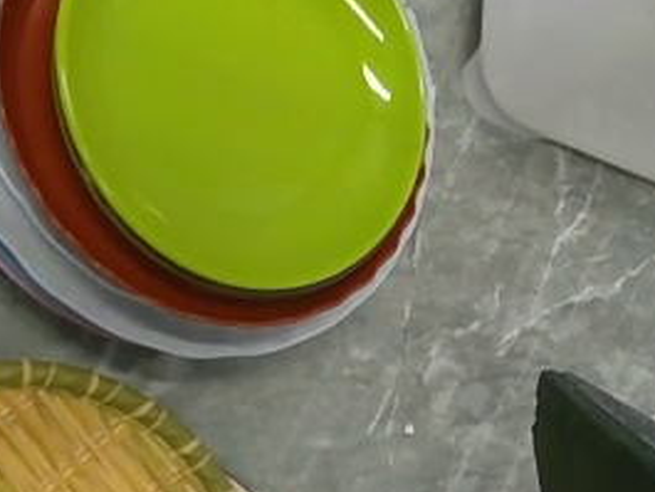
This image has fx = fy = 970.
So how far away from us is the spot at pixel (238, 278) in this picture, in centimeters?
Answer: 33
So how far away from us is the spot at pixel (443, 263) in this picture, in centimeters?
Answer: 48
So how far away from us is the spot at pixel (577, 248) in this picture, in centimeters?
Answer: 53
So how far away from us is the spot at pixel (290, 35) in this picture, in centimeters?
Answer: 37
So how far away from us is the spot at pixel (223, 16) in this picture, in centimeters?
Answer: 35
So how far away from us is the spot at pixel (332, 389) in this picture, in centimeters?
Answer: 44
